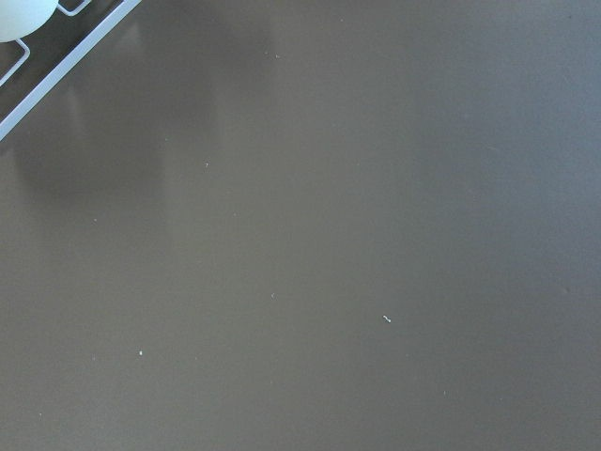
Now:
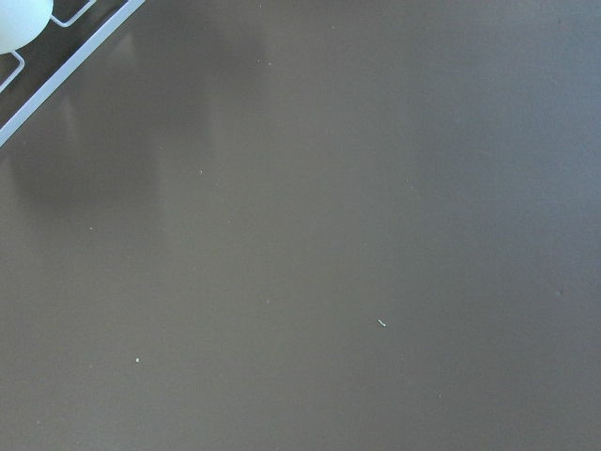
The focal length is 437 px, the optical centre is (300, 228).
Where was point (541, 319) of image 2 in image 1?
[547, 317]
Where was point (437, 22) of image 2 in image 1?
[446, 15]
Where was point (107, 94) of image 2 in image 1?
[113, 84]
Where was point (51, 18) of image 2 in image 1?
[57, 6]
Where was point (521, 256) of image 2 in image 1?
[528, 254]
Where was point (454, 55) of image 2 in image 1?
[463, 50]
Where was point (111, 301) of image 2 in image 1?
[115, 293]
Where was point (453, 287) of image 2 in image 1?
[459, 283]
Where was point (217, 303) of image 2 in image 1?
[221, 297]
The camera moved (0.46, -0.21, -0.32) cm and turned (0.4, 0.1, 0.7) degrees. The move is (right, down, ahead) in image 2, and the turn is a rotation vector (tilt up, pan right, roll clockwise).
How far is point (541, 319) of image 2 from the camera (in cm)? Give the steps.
In image 1: (547, 317)
Lens distortion: small
Without the rotation = (547, 317) rotated by (-0.4, -0.1, -0.7) degrees = (547, 317)
Shift in x = 547 - 541 = 6 px, too small to triangulate
Depth by eye ~ 37.9 cm
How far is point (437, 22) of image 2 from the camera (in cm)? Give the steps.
In image 1: (446, 15)
Lens distortion: small
Without the rotation = (446, 15) rotated by (-0.4, -0.1, -0.7) degrees = (442, 17)
Shift in x = 442 - 437 = 5 px, too small to triangulate
Depth by eye ~ 38.7 cm
